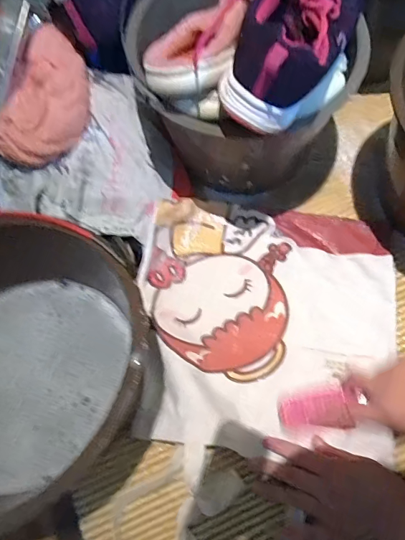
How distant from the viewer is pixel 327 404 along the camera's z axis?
0.443 metres

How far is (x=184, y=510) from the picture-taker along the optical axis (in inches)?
16.94

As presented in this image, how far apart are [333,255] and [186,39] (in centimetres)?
31.0

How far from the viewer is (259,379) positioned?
0.486m

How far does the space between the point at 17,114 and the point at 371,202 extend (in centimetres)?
48.5

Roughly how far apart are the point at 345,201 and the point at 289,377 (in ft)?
0.879

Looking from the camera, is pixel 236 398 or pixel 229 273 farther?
pixel 229 273

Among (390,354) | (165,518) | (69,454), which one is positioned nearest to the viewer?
(69,454)

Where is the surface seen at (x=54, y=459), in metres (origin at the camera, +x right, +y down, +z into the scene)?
(-0.143, 0.184, 0.387)

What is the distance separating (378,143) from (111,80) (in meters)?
0.396

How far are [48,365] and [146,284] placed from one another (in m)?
0.159

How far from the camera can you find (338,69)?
1.468ft

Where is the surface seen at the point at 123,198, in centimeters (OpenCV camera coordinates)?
(-10.3, -9.4, 55.1)

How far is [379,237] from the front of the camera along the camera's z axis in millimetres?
549

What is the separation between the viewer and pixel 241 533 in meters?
0.422

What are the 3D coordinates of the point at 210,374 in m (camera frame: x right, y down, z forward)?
(0.010, 0.127, 0.482)

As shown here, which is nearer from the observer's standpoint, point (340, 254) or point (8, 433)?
point (8, 433)

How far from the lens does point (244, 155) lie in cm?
55.5

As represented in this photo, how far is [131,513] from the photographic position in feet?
1.444

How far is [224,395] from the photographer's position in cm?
47.3

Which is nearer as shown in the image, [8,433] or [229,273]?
[8,433]

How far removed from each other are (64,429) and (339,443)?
0.985 ft

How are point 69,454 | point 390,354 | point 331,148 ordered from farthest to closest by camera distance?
1. point 331,148
2. point 390,354
3. point 69,454
